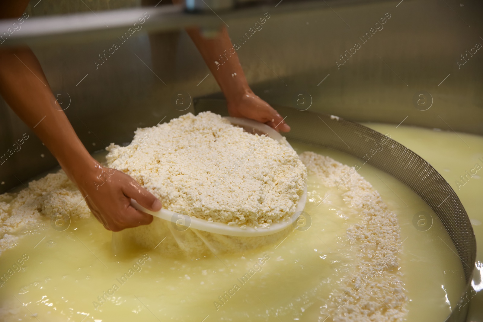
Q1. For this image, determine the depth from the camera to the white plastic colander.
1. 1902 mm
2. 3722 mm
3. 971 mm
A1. 3. 971 mm

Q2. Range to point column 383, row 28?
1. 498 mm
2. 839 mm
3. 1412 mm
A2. 3. 1412 mm

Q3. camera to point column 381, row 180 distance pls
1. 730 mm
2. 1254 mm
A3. 2. 1254 mm

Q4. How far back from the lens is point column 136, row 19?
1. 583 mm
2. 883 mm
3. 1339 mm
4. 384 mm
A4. 1. 583 mm

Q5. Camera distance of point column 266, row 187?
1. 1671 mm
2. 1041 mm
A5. 2. 1041 mm

